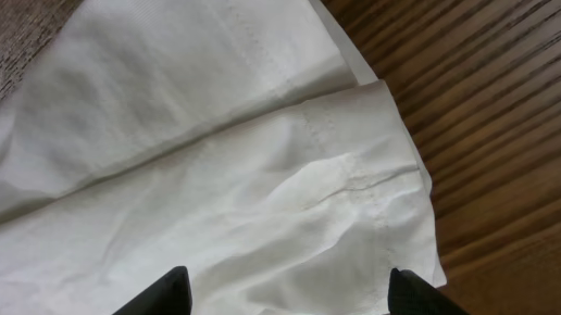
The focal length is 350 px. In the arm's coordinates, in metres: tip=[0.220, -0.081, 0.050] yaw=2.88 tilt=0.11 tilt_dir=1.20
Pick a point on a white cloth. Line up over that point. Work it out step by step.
White cloth: pixel (273, 200)
Going straight down, the gripper lands at: (300, 171)
Offset right in the image: about -0.012 m
Offset up in the image: about -0.015 m
Image right, in the arm's axes = (cos(yaw), sin(yaw)) = (cos(2.88), sin(2.88)) = (-0.966, 0.259)
Image up, in the arm's axes = (-sin(yaw), cos(yaw)) = (-0.259, -0.966)
Move = offset right * image right + offset up * image up = -0.012 * (-0.966, 0.259) + (-0.015) * (-0.259, -0.966) = (0.015, 0.011) m
New position = tip + move = (0.220, -0.081) + (0.015, 0.011) = (0.235, -0.070) m
Distance to move = sqrt(0.015^2 + 0.011^2) = 0.019 m
Lined up to begin with (within 0.02 m)? 0.019 < 0.02, so yes
